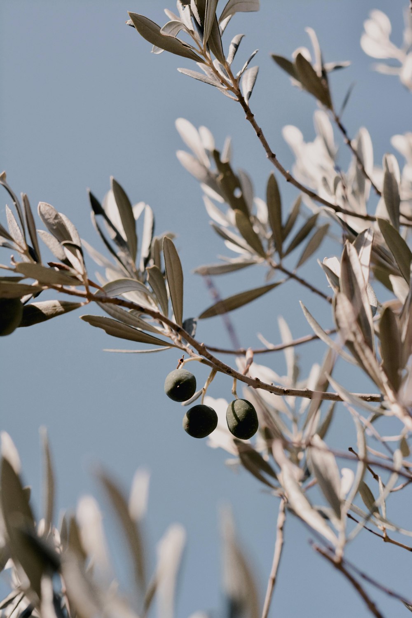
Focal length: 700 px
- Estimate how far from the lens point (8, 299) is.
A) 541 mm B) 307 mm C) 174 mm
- B) 307 mm
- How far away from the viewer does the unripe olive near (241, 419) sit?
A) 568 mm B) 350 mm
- B) 350 mm
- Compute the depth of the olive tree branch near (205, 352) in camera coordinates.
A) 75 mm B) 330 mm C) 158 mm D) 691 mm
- B) 330 mm
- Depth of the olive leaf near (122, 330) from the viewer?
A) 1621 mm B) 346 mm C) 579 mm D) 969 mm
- B) 346 mm
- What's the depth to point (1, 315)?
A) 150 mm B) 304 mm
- B) 304 mm
